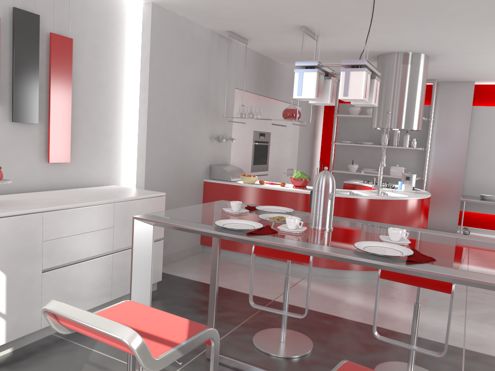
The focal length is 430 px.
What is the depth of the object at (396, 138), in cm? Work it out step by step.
Edges: (397, 129), (395, 146)
Real size ≈ 30.2 cm
Size in pixels = √((397 - 395)² + (146 - 129)²) = 17 px
Depth = focal length · real size / size in pixels = 430 · 30.2 / 17 = 763.9 cm
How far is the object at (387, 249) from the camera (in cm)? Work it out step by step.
Edges: (354, 245), (413, 252)
Real size ≈ 22.4 cm
Size in pixels = √((413 - 354)² + (252 - 245)²) = 59 px
Depth = focal length · real size / size in pixels = 430 · 22.4 / 59 = 163.3 cm
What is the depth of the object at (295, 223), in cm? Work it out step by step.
Edges: (285, 222), (303, 222)
Real size ≈ 7.6 cm
Size in pixels = 303 - 285 = 18 px
Depth = focal length · real size / size in pixels = 430 · 7.6 / 18 = 181.6 cm
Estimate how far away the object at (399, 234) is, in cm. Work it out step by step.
Edges: (387, 231), (409, 234)
Real size ≈ 8.9 cm
Size in pixels = √((409 - 387)² + (234 - 231)²) = 22 px
Depth = focal length · real size / size in pixels = 430 · 8.9 / 22 = 174.0 cm
